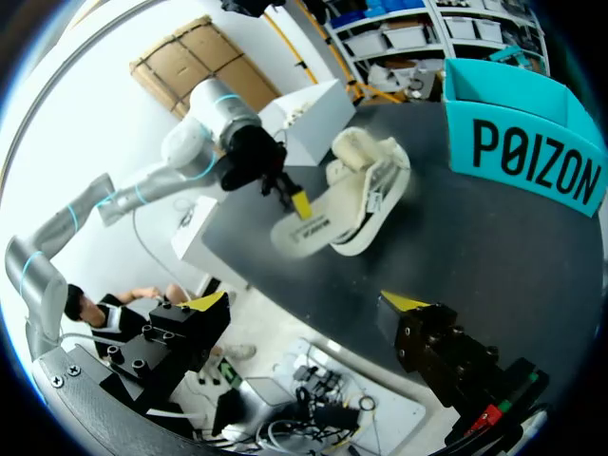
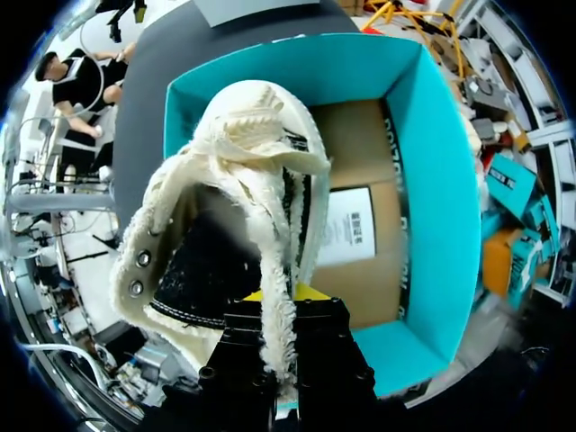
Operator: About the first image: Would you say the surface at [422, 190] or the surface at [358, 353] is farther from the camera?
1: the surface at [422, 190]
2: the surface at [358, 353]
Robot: 1
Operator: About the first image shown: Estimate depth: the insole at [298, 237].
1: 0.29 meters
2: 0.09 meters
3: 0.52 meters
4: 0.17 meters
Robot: 1
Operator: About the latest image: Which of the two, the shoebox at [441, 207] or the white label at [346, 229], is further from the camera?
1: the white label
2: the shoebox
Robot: 1
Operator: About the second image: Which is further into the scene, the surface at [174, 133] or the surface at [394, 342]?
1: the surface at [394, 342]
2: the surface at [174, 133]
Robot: 1
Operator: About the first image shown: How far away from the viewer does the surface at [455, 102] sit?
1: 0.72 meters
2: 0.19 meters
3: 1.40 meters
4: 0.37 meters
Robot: 2
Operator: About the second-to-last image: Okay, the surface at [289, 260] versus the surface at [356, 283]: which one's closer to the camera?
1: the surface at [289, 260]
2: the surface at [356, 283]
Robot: 2
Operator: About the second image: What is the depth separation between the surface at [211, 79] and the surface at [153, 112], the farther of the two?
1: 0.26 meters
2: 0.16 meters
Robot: 2
